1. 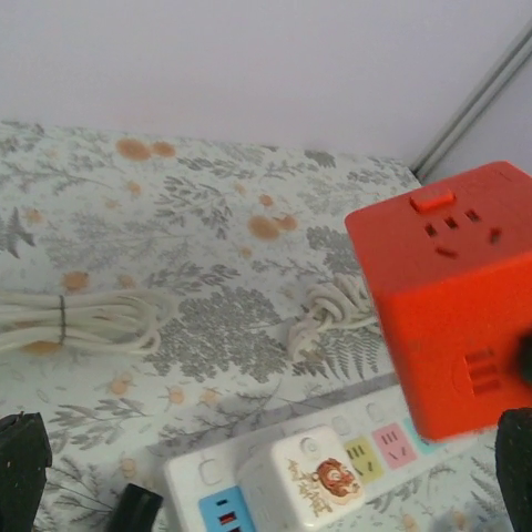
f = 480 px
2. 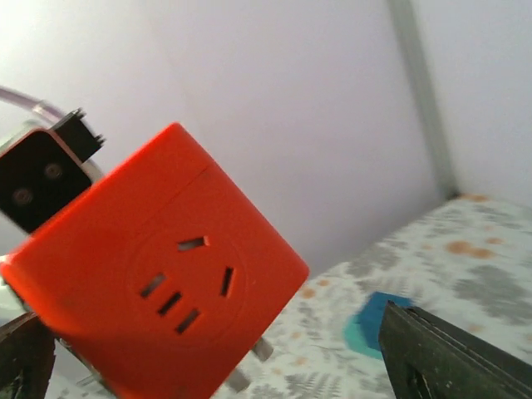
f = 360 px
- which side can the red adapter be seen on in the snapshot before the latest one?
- right
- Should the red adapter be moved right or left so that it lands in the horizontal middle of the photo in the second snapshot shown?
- right
